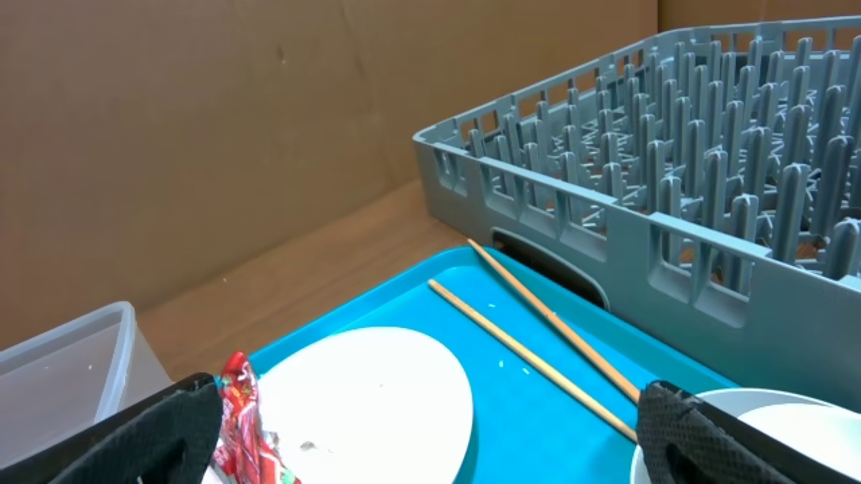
Query: Nearest to the fingers out of the chopstick located at (x=509, y=342) and the tray located at (x=542, y=442)? Tell me briefly.
Result: The nearer one: the tray.
Query: Find how much the white bowl located at (x=736, y=401) is above or below the end effector axis, per the wrist camera. Measure in millimeters. Tell me briefly.
Result: Offset is 90 millimetres down.
Query: Along the approach direction, how far is the white bowl located at (x=736, y=401) past the fingertips? Measure in millimeters. Tell me briefly.
Result: Approximately 85 millimetres.
